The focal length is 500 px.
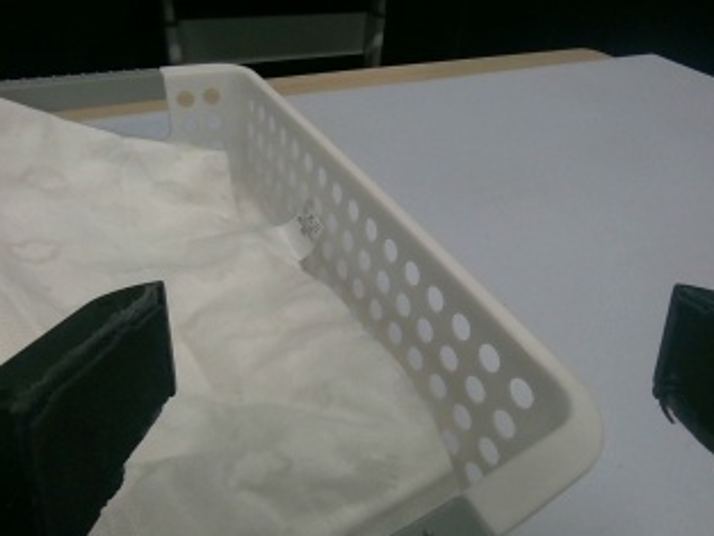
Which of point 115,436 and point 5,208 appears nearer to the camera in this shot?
point 115,436

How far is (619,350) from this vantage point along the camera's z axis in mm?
243

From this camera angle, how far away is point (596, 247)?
30.8 centimetres

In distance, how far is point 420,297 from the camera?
0.17 metres

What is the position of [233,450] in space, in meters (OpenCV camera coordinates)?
(-0.037, 0.055, 0.151)

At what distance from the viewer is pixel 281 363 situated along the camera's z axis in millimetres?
183

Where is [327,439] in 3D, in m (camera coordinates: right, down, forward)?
(-0.009, 0.052, 0.152)

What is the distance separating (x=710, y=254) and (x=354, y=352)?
269mm

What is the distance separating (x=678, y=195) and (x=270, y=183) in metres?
0.31

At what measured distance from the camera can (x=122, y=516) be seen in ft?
0.40

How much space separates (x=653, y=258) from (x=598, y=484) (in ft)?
0.57

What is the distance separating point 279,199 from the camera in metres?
0.27

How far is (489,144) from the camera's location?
1.329ft

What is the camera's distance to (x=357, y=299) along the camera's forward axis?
0.21 meters

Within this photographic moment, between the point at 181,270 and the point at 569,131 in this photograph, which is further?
the point at 569,131

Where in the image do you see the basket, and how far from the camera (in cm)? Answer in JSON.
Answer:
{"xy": [423, 304], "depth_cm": 17.4}

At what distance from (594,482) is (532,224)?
0.17m
